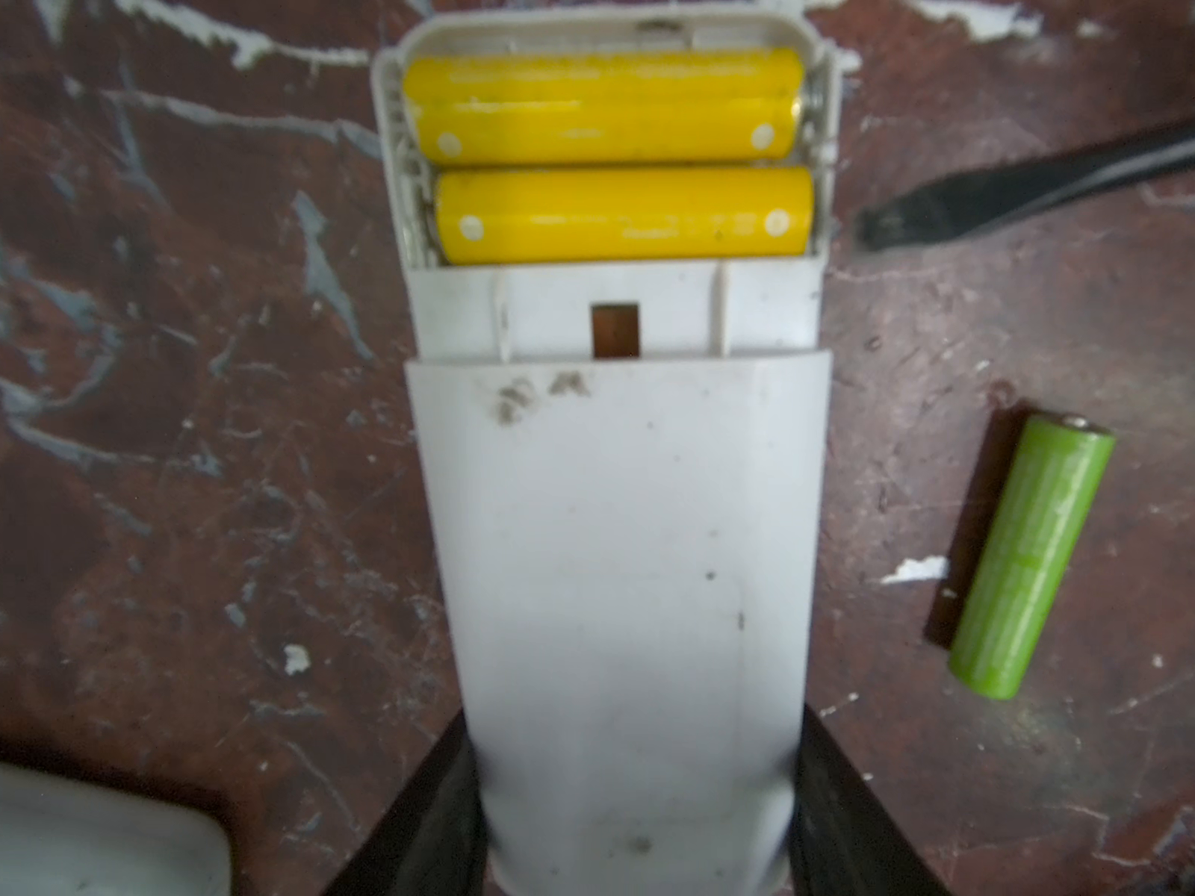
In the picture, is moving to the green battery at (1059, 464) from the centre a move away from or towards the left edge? away from
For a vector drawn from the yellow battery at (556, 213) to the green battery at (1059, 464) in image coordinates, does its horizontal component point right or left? right
